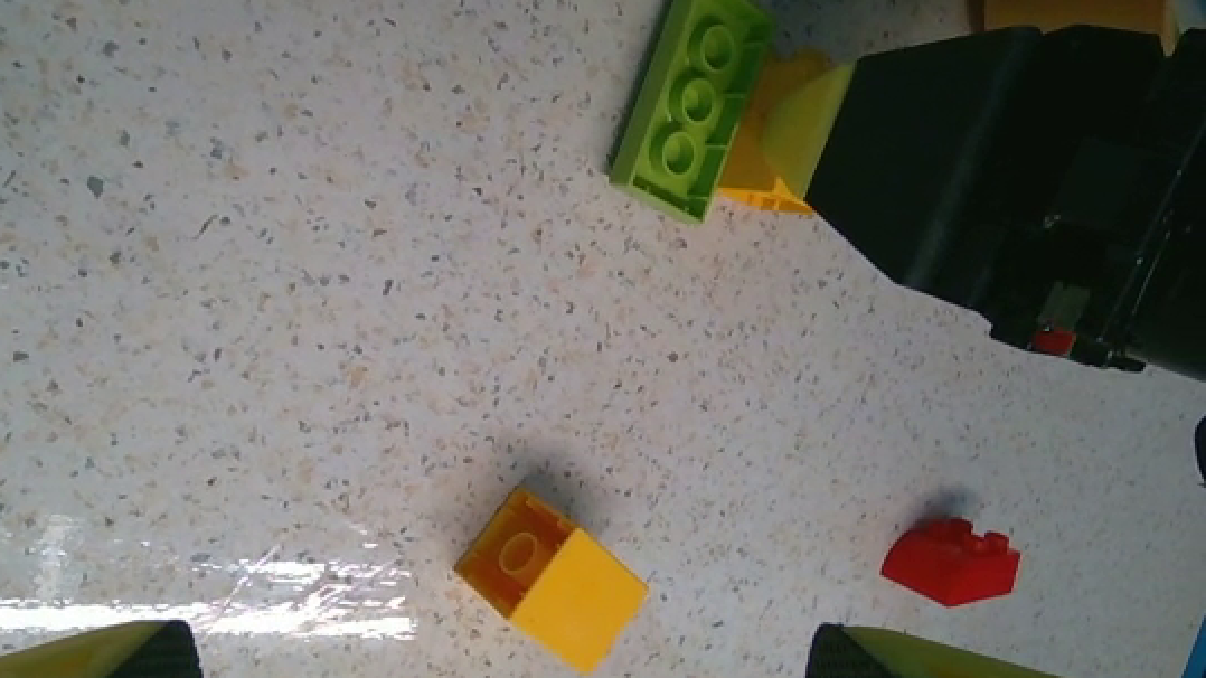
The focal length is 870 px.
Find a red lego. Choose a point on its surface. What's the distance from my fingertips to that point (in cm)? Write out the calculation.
Where the fingertips would meet: at (501, 667), depth ≈ 9.3 cm
Red lego: at (954, 562), depth ≈ 35.2 cm
Forward = object depth - fingertip depth = 35.2 - 9.3 = 25.9 cm
Right of the fingertips ≈ 18.8 cm
Down from the fingertips ≈ 5.3 cm
Distance = sqrt(forward^2 + right^2 + down^2) = sqrt(25.9^2 + 18.8^2 + 5.3^2) = 32.4 cm
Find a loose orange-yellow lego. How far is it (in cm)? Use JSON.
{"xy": [551, 580], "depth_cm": 23.5}
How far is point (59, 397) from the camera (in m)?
0.19
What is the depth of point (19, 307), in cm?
18.3
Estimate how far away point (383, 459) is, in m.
0.24
